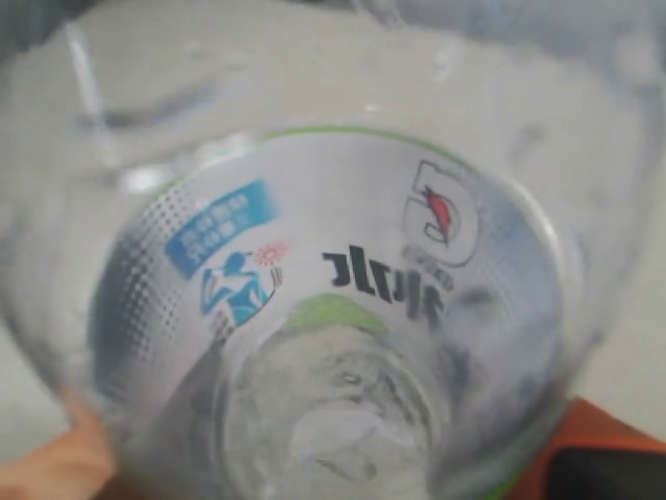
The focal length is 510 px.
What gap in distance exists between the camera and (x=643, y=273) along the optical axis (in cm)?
40.4

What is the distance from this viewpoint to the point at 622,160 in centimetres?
45.0

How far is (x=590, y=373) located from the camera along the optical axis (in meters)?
0.361

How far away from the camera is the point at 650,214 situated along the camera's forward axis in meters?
0.432

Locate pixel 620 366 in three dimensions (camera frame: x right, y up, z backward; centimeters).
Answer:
(20.2, -9.5, -36.1)

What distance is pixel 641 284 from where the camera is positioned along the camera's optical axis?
39.8 cm

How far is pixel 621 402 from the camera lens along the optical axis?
1.137 feet

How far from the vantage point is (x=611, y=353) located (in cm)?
36.8

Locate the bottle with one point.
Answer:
(313, 302)

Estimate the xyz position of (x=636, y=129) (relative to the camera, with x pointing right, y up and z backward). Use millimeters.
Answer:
(272, 89, -462)

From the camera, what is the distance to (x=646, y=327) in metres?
0.376

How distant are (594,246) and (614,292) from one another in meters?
0.041
